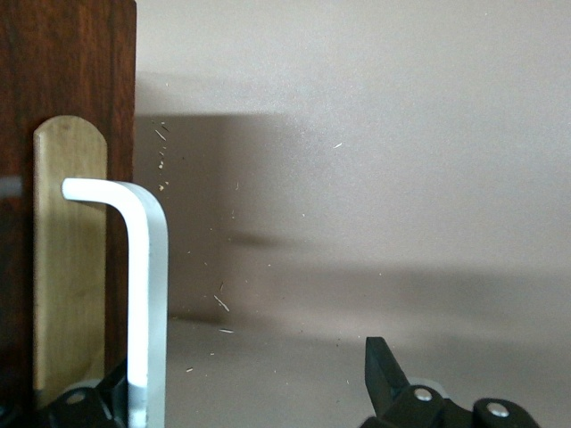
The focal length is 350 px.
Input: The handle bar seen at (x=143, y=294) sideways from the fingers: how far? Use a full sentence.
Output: To be in line with the handle bar seen at (x=143, y=294), the fingertips should slide 3.6 centimetres left.
